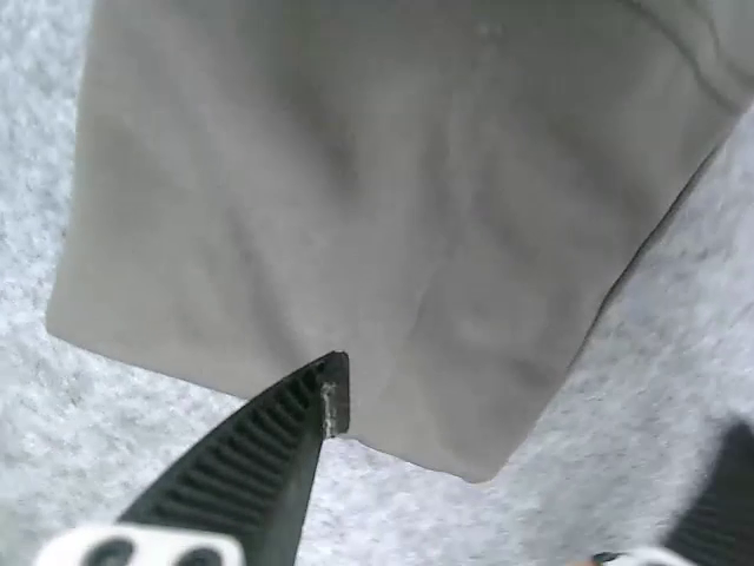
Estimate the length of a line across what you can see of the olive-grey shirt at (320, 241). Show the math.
True size ≈ 18.4 cm
Edge pixels: (67, 241), (642, 241)
Size in the image = 642 - 67 = 575 px
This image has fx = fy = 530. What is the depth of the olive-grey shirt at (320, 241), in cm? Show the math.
Distance from the camera = focal length × true size / size in the image = 530 × 18.4 / 575 = 17.0 cm
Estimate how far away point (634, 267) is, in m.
0.176
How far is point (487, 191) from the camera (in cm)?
16.3
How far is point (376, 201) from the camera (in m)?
0.164
